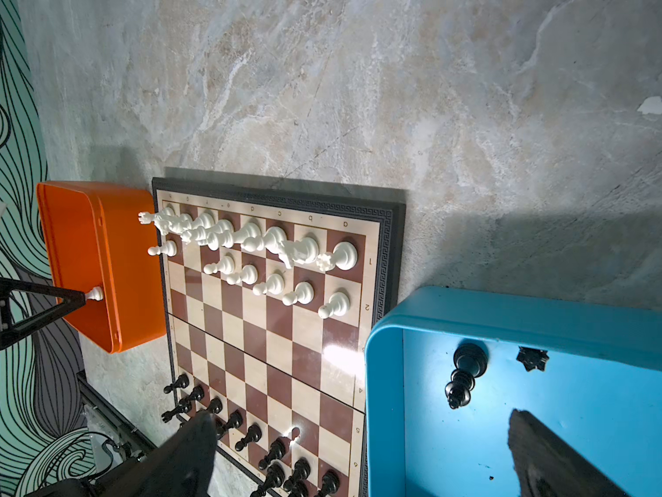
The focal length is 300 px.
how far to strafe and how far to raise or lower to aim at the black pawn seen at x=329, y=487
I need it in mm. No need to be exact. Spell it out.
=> Left by twenty-four millimetres, down by one hundred eighty-one millimetres
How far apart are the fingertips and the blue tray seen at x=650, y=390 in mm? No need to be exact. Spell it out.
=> One hundred fifty-one millimetres
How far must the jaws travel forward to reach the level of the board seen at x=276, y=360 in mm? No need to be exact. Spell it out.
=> One hundred thirty-seven millimetres
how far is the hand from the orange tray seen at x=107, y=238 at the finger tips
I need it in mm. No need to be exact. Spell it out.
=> Three hundred sixty-one millimetres
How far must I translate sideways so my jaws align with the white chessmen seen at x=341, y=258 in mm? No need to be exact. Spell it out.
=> Left by ten millimetres
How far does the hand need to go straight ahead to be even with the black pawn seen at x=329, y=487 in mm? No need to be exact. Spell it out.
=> Seventy-eight millimetres
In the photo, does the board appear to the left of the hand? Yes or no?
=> Yes
